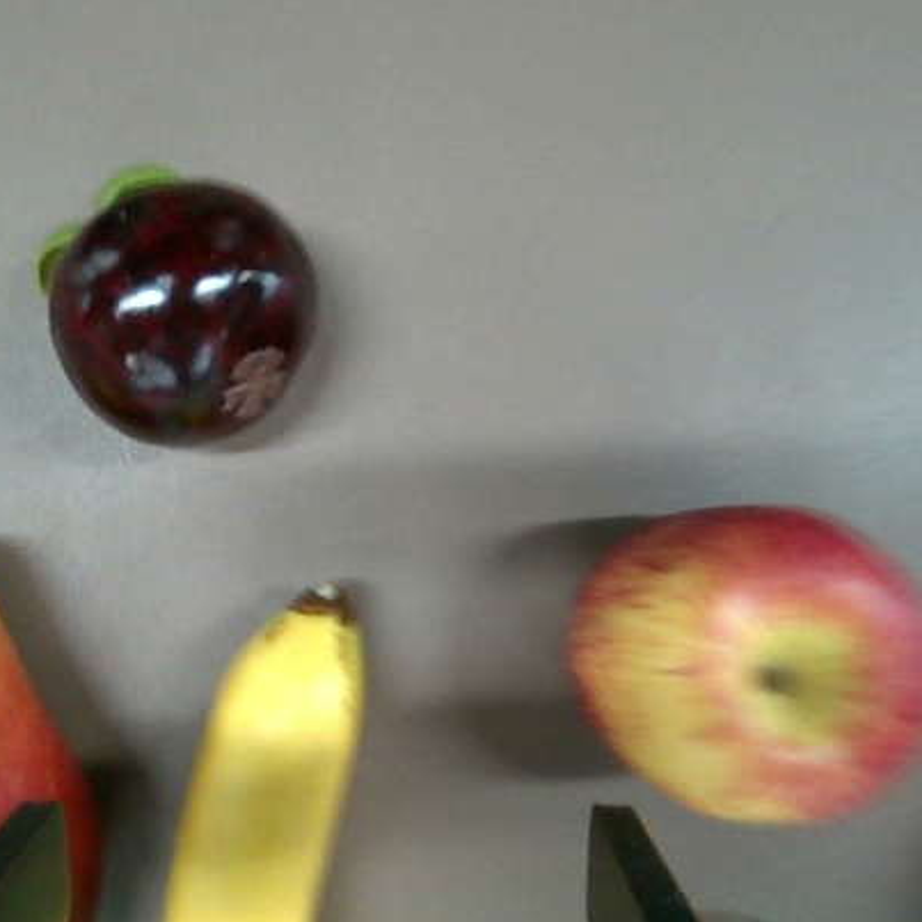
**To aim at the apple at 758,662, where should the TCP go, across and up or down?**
right 8.7 centimeters / up 3.1 centimeters

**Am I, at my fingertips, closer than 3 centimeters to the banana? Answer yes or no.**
no

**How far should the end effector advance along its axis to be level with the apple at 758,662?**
about 1.8 centimeters

